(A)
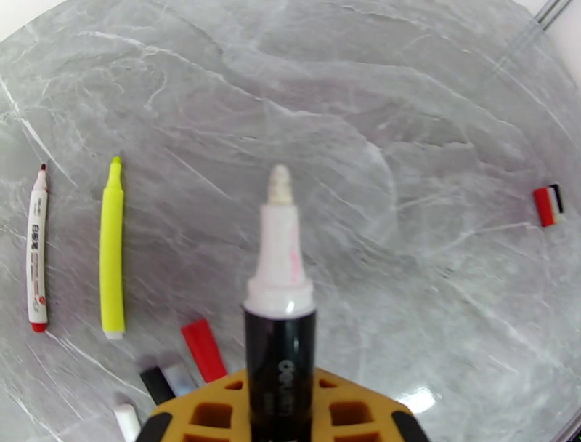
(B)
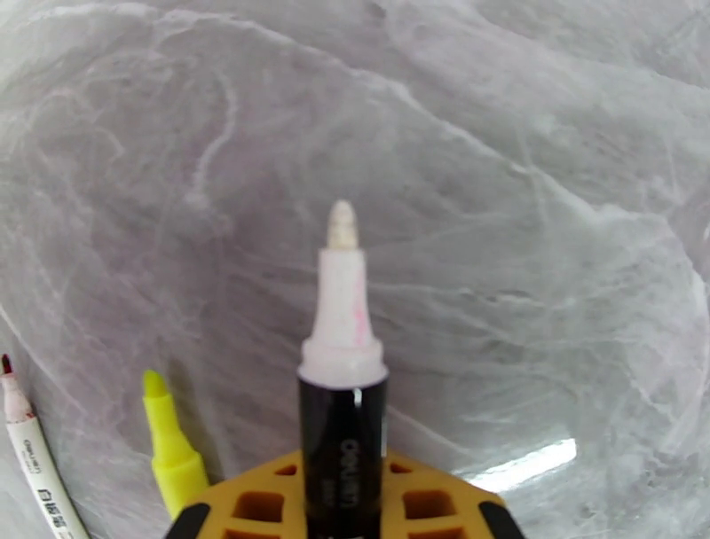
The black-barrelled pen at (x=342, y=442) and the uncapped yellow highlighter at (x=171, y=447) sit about 6.1 cm from each other.
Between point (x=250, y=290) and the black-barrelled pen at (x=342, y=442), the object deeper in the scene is point (x=250, y=290).
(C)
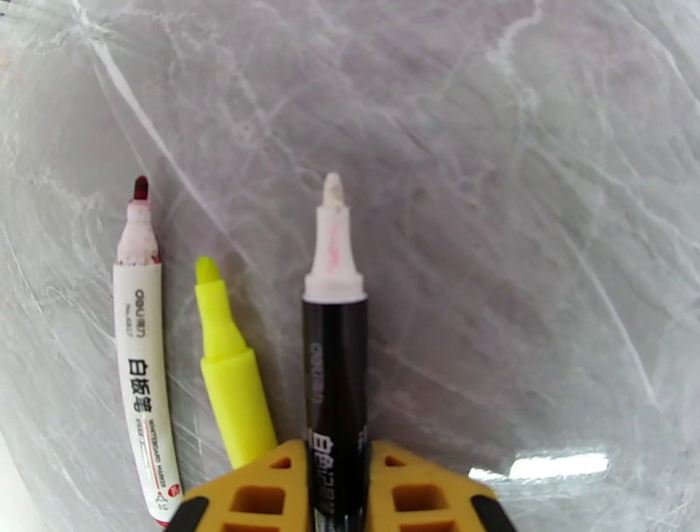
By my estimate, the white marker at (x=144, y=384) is 9.7 cm from the camera.
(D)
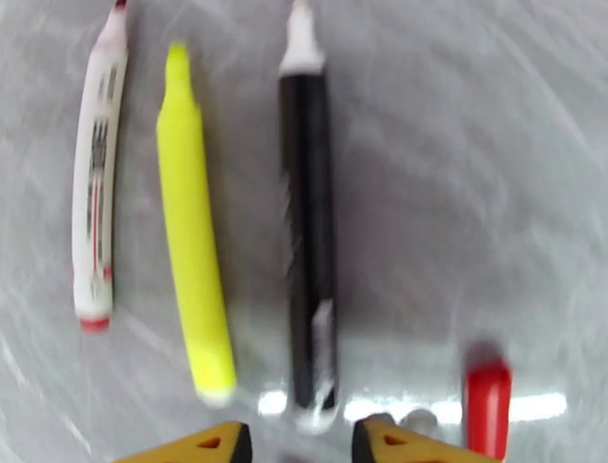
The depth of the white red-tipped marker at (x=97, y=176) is 12.3 cm.
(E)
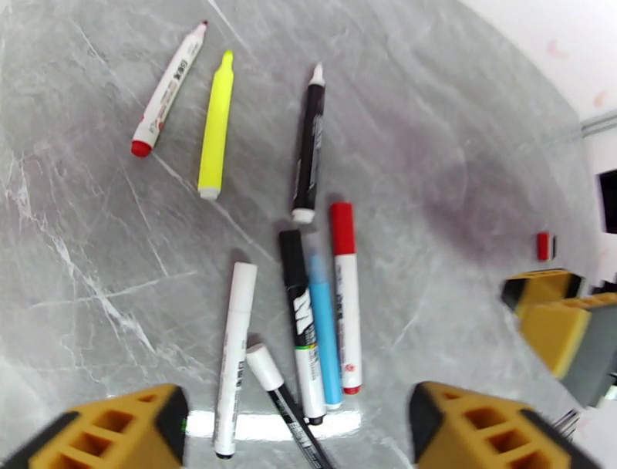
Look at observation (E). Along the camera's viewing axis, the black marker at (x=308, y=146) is 22.7 cm out.
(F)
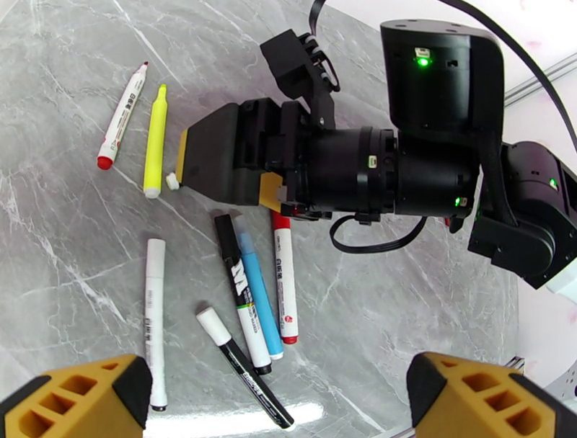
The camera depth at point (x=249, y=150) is 17.0 cm.
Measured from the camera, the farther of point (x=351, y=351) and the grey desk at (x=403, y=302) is the grey desk at (x=403, y=302).
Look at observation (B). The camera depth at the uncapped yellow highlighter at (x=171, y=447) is 8.5 cm.
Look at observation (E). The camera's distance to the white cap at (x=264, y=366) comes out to 20.3 cm.
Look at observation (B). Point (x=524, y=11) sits 8.7 cm from the camera.
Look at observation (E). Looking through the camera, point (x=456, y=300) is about 28.4 cm away.
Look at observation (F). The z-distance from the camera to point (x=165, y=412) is 20.6 cm.
